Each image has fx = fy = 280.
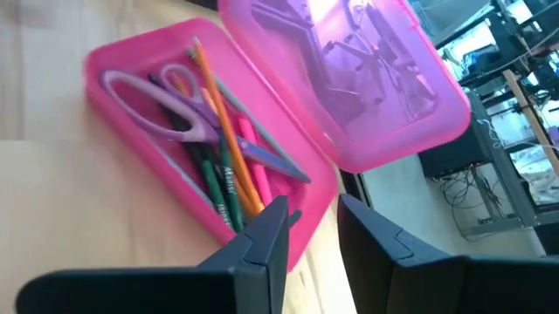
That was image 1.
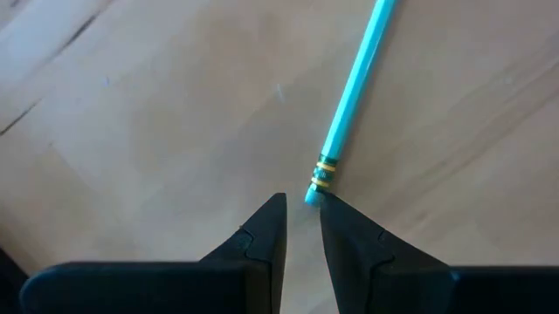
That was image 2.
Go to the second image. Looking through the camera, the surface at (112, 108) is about 10.5 centimetres away.
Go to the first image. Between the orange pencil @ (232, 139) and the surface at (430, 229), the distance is 224.7 centimetres.
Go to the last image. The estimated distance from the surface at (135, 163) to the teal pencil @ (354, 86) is 8.7 centimetres.
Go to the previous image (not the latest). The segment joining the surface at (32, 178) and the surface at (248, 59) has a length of 19.0 centimetres.
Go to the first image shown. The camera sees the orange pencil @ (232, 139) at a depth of 24.2 centimetres.
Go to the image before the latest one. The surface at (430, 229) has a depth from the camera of 210.3 centimetres.
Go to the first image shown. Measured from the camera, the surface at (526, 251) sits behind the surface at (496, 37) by 75.0 centimetres.
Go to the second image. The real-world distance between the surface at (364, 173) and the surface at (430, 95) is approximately 3.8 centimetres.
